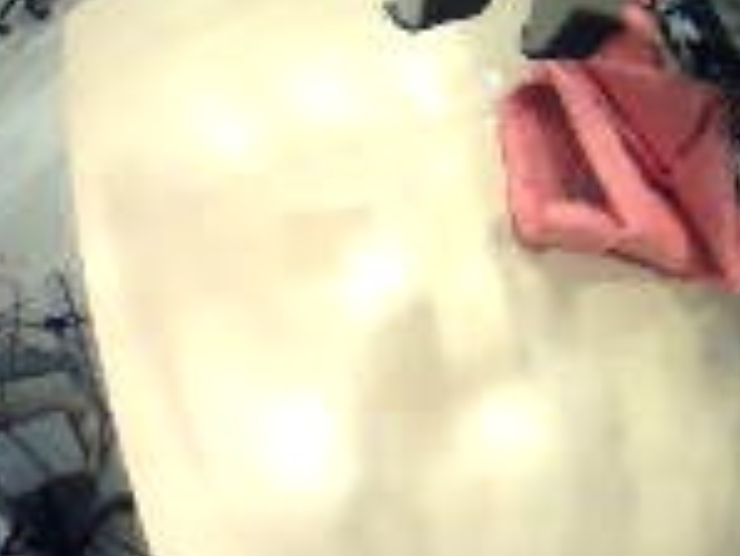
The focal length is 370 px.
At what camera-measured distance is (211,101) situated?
299 mm

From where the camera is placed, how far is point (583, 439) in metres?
0.240

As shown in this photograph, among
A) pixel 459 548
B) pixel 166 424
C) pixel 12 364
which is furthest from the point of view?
pixel 12 364

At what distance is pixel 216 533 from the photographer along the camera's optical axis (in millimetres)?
233

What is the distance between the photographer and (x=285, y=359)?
25.7 cm

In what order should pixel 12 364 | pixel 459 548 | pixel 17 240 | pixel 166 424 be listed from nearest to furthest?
pixel 459 548 < pixel 166 424 < pixel 12 364 < pixel 17 240

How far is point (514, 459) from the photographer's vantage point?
238mm

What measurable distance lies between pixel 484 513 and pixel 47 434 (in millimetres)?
1155

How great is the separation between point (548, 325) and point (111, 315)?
337 millimetres

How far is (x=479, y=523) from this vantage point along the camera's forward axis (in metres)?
0.230

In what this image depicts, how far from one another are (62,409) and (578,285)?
4.906ft

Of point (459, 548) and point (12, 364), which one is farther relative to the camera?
point (12, 364)

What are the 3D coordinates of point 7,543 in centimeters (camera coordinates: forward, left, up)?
(41.8, 81.7, -53.3)

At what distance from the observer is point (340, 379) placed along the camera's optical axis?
25.3cm

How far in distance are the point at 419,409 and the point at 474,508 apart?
0.274 feet

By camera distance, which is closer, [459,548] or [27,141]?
[459,548]

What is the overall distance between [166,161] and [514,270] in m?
0.274

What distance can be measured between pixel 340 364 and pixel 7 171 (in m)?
1.965

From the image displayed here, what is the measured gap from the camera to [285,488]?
0.239 m

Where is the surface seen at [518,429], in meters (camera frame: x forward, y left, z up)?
(0.242, -0.107, -0.094)

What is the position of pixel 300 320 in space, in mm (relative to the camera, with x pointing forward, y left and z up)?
(262, 48, -28)

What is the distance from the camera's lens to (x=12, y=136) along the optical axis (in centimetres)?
130.0

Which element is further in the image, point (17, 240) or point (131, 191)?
point (17, 240)
